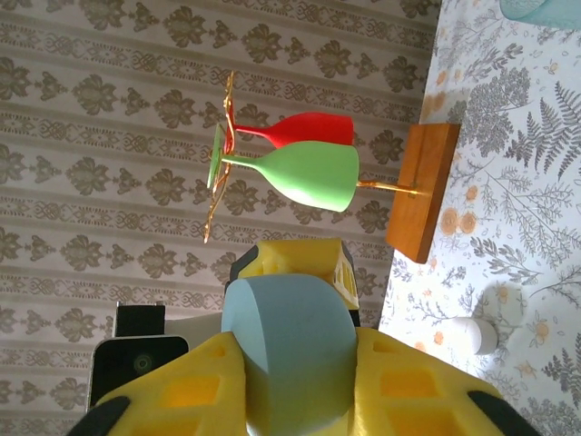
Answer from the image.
Order the case located at <290, 341> and the spot at <95, 162> by distance to the camera: which is closest?
=> The case located at <290, 341>
how far is the spot at <95, 162> from the spot at <202, 132> in real life
I need it in centimetres.
=> Roughly 19.6 centimeters
the depth at the spot at <70, 406> in centimetres?
=> Roughly 68.3 centimeters
